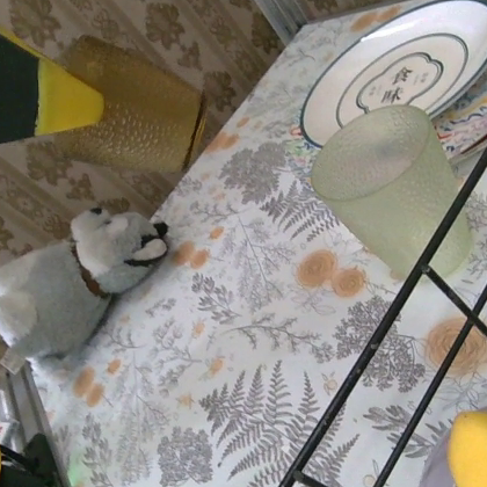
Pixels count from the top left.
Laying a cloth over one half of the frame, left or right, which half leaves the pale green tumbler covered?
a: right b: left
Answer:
a
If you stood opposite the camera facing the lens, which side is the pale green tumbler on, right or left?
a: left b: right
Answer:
a
